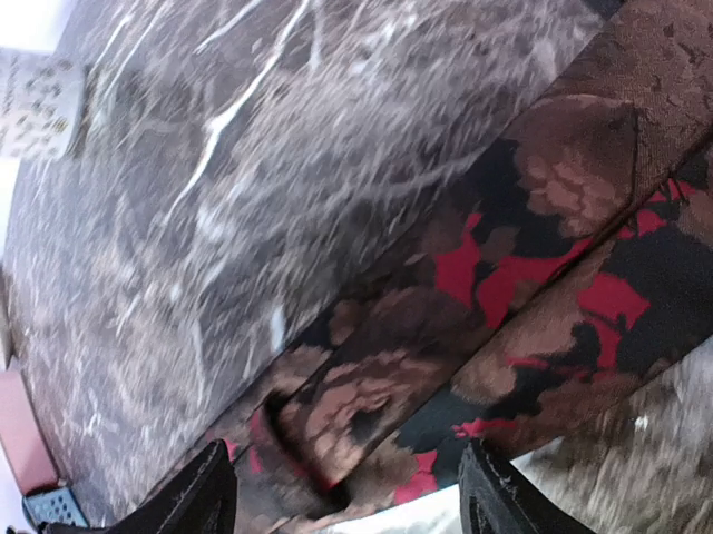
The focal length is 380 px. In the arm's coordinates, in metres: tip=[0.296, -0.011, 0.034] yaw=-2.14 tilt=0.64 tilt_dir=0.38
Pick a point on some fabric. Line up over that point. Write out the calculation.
Fabric: pixel (550, 284)
Spot straight below the gripper: (376, 434)
Gap right in the picture ≈ 0.046 m
Gap up in the picture ≈ 0.049 m
Picture right, in the arm's axes = (cos(yaw), sin(yaw)) = (cos(-2.14), sin(-2.14)) = (-0.539, -0.842)
Picture up, in the arm's axes = (-sin(yaw), cos(yaw)) = (0.842, -0.539)
Move = gap right · picture right + gap up · picture up = 0.046 · (-0.539, -0.842) + 0.049 · (0.842, -0.539) = (0.016, -0.065) m
Target = tip + move = (0.296, -0.011) + (0.016, -0.065) = (0.312, -0.076) m
Distance to move = √(0.016² + (-0.065)²) = 0.067 m
Already lined up (within 0.02 m)? 0.067 ≥ 0.02, so no
